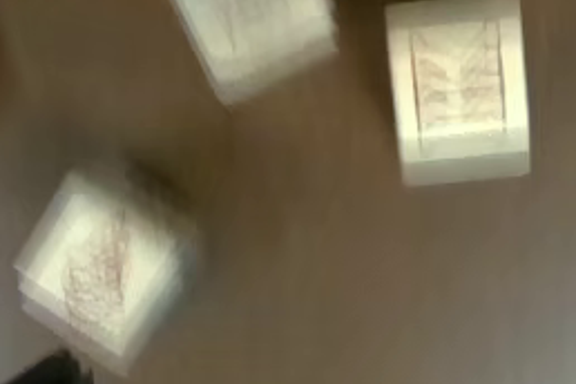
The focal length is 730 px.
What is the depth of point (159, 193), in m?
0.199
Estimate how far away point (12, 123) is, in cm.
20.2
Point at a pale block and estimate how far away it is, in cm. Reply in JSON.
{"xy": [456, 34], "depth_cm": 16.2}
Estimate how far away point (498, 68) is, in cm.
16.2
